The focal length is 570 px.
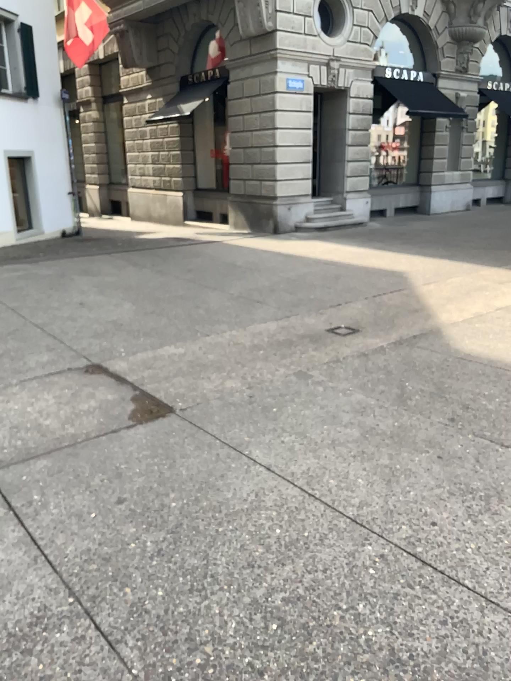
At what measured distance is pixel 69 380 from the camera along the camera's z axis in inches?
161

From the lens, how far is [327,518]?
2484 millimetres

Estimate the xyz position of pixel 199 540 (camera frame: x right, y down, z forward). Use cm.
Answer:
(-23, 85, 236)

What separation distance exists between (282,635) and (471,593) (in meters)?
0.70

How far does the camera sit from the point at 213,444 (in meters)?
3.17

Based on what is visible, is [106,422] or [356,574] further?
[106,422]

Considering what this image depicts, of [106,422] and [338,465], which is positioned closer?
[338,465]

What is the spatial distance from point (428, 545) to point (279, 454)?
3.12 feet

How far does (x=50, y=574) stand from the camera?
2189 millimetres

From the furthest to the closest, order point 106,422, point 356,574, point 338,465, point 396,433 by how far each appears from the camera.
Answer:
point 106,422
point 396,433
point 338,465
point 356,574

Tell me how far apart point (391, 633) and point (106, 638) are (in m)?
0.94

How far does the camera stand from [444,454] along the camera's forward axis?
9.80ft

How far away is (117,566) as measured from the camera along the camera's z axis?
7.29 feet

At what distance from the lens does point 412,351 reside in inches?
181

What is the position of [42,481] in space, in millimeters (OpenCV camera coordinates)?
(-1044, 732, 2820)

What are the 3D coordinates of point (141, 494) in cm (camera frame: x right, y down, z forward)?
(-53, 76, 269)

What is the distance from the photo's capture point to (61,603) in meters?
2.05

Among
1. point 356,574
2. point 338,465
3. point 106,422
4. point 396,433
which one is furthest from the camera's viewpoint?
point 106,422

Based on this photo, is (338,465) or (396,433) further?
(396,433)

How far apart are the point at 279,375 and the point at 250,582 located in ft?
7.01

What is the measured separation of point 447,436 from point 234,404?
1.31m

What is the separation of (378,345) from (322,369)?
723mm

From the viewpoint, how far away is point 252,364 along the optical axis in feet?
14.3
